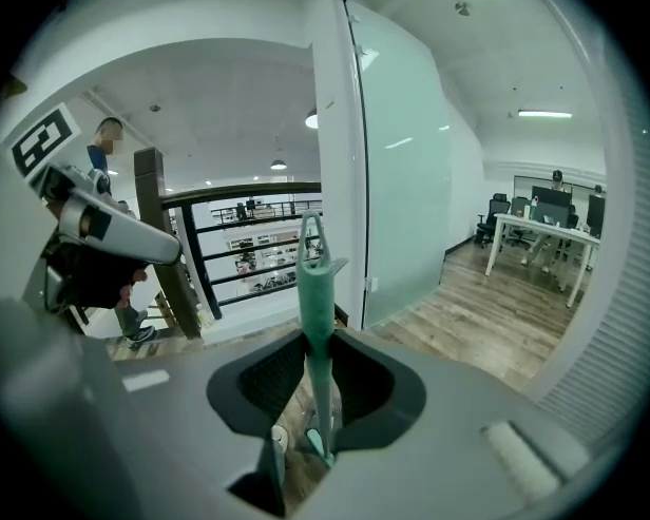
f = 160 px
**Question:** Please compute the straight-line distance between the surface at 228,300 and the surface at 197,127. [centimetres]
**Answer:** Looks like 461.7 cm.

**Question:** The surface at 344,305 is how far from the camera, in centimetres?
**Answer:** The surface at 344,305 sits about 107.4 cm away.

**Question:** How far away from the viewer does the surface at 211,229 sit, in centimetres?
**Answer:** Depth: 83.7 cm.

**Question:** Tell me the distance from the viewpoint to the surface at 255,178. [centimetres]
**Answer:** Around 436.0 cm.

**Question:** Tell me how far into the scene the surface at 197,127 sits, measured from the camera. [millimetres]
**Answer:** The depth is 2557 mm.

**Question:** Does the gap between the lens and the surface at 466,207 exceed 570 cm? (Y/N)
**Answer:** N

